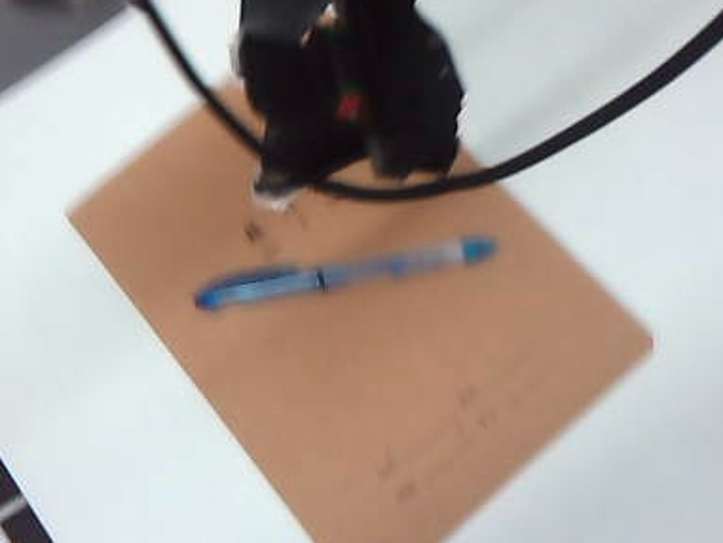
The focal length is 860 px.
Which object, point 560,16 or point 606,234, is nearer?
point 606,234

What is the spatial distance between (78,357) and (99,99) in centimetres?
14.5

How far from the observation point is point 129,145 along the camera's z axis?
0.467m

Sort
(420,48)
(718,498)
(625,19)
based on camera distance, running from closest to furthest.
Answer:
(420,48)
(718,498)
(625,19)

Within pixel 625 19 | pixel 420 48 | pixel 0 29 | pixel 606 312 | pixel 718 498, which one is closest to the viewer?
pixel 420 48

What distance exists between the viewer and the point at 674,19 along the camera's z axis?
1.442ft

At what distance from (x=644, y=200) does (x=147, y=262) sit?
0.251 meters

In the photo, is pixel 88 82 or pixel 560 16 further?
pixel 88 82

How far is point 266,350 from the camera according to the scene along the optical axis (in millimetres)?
423

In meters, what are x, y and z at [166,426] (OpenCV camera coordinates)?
(-0.096, 0.076, 0.423)

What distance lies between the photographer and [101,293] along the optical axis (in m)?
0.447

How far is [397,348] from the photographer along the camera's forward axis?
0.413 m

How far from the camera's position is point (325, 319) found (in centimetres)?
42.2

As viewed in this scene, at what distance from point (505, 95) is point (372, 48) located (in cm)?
21.9

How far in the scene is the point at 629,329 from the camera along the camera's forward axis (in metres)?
0.403

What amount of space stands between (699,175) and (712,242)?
1.33 inches

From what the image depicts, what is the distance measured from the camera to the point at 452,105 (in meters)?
0.250

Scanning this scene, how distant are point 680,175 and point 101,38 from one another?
32.2 centimetres

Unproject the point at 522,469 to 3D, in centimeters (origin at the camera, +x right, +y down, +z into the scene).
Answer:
(7.2, 8.9, 39.1)

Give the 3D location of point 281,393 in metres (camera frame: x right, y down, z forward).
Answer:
(-0.038, 0.059, 0.416)

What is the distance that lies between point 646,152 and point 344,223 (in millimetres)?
152

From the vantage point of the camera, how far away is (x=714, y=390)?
39.1cm
